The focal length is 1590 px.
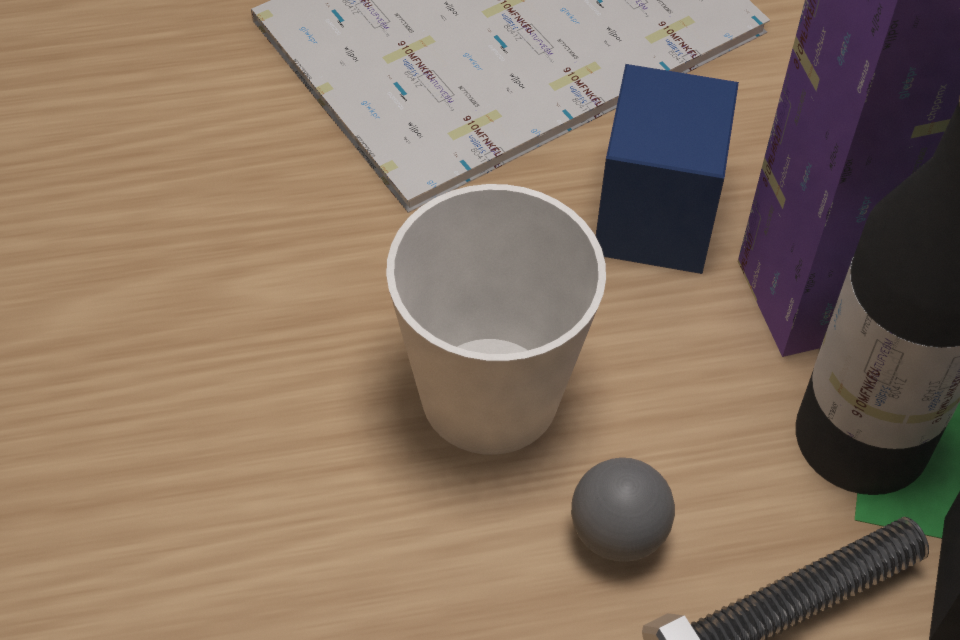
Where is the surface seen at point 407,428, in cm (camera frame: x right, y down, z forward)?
(-3.2, 4.8, 70.1)

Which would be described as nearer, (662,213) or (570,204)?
(662,213)

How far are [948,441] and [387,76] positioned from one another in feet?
1.07

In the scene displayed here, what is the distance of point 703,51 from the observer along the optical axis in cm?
82.3

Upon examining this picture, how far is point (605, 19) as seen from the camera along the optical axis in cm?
83.5

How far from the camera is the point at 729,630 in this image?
62.6 cm

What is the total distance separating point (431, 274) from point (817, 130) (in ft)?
0.56

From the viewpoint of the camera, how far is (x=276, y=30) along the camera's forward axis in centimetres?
82.5

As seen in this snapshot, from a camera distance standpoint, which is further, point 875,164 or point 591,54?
point 591,54

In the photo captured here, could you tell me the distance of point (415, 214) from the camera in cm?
64.9

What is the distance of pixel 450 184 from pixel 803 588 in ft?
0.87

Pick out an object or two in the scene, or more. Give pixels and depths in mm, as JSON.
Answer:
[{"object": "cup", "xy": [494, 302], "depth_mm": 707}, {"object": "ball", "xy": [623, 509], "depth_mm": 635}]

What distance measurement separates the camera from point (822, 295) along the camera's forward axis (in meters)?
0.69

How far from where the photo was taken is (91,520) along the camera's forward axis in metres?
0.67

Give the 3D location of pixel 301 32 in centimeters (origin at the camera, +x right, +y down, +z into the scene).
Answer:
(-9.3, -14.9, 82.4)

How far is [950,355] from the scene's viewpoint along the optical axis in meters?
0.60

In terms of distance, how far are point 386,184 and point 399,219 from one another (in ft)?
0.07

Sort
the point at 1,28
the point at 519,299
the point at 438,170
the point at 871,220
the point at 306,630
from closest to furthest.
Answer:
1. the point at 871,220
2. the point at 306,630
3. the point at 519,299
4. the point at 438,170
5. the point at 1,28
